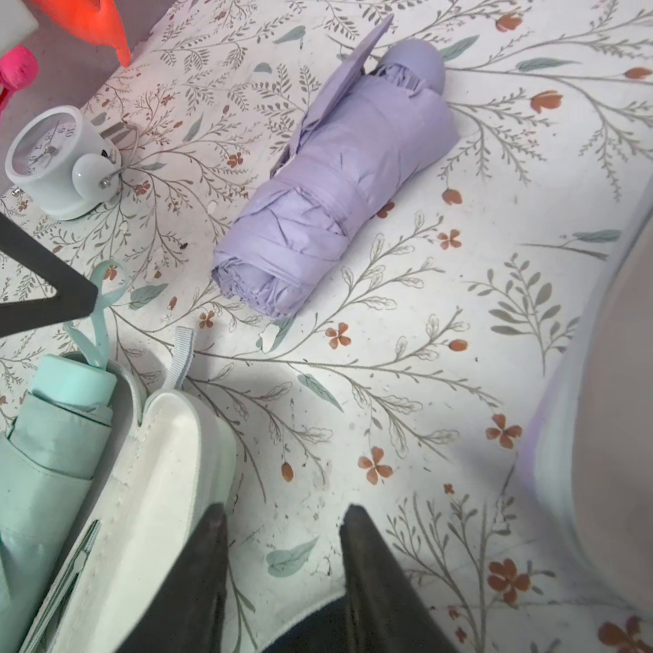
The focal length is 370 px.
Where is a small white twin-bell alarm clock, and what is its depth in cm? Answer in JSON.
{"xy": [62, 161], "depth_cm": 29.4}
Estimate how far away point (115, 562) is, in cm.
16.8
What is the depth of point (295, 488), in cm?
17.4
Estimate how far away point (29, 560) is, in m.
0.18
